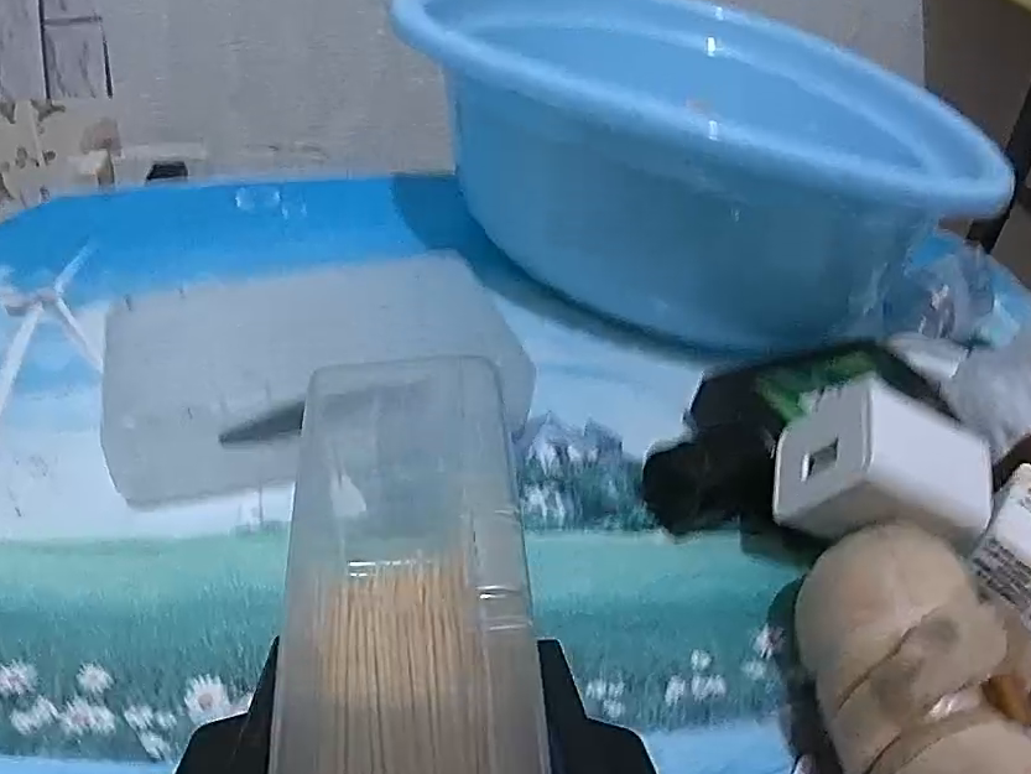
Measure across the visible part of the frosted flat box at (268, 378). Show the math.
Real size ≈ 11.1 cm
Opposite edges: (102, 412), (511, 331)
Size in the image = √((511 - 102)² + (412 - 331)²) = 417 px
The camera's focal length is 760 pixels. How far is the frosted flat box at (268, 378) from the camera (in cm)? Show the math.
Distance from the camera = focal length · real size / size in the image = 760 · 11.1 / 417 = 20.2 cm
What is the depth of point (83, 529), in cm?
18.7
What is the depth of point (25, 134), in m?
0.732
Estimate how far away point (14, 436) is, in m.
0.210
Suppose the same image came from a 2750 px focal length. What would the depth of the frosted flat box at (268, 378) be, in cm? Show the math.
Distance from the camera = focal length · real size / size in the image = 2750 · 11.1 / 417 = 73.2 cm
